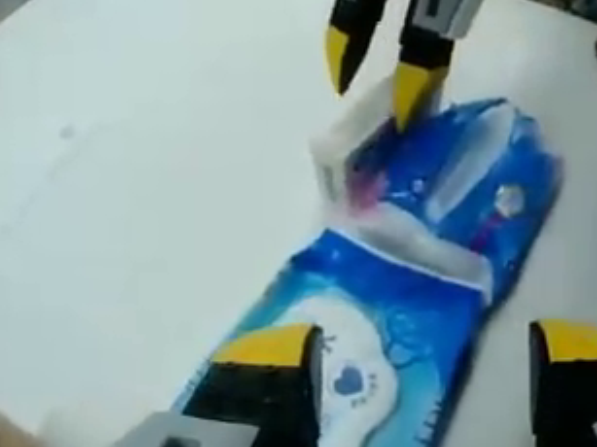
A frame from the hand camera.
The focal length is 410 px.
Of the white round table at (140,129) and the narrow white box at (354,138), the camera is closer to the narrow white box.
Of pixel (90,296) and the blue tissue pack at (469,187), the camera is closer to the blue tissue pack at (469,187).
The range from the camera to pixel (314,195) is 30.0 centimeters.
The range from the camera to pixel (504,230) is 21.2 centimeters.
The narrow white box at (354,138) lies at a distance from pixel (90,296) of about 22.9 centimeters.
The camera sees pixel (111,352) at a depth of 25.7 centimeters.
